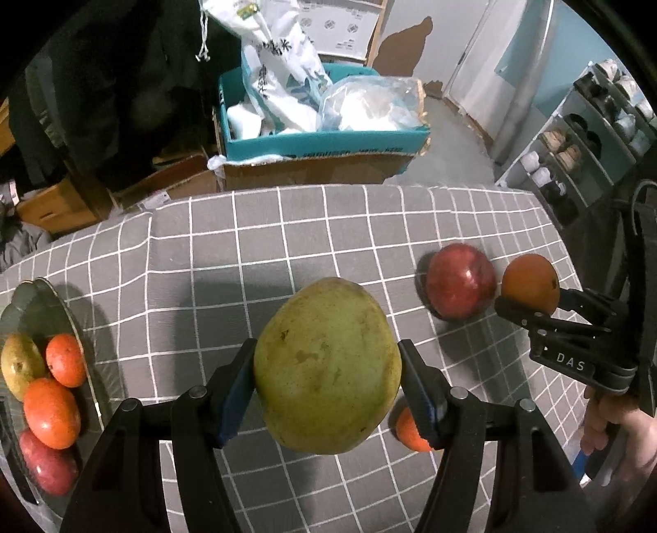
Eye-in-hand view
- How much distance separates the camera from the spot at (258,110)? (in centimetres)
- roughly 34 cm
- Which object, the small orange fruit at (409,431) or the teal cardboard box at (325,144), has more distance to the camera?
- the teal cardboard box
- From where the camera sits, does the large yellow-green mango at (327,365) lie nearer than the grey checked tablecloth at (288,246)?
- yes
